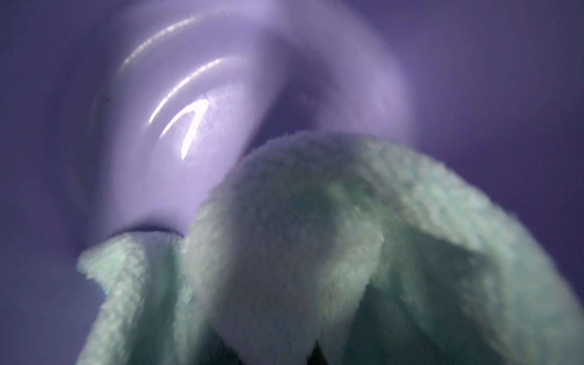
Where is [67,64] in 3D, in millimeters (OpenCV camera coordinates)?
(-76, -38, 71)

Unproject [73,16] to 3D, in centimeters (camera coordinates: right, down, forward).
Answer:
(-6.8, -4.9, 6.6)

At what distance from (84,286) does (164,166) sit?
0.056 meters

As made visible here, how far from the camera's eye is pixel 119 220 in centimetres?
9.8

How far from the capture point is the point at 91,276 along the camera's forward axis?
8.7cm

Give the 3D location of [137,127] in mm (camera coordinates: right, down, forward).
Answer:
(-65, -21, 91)

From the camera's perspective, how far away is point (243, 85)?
97 mm

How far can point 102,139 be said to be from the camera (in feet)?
0.288

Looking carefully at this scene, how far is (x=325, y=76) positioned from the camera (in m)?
0.102

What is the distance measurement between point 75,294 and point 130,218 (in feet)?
0.107

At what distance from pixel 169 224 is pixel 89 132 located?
0.051m

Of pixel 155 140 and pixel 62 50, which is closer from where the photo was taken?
pixel 62 50

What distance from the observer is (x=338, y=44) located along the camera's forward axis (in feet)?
0.315

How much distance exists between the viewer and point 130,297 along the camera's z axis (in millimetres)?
74

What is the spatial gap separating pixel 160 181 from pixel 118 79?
43 millimetres

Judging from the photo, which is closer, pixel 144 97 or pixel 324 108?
pixel 144 97

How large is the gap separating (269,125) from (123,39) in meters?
0.065

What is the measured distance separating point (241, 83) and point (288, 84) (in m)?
0.023

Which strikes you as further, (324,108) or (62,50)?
(324,108)

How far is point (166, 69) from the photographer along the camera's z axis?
0.283 feet

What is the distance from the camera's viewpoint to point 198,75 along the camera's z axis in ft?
0.297
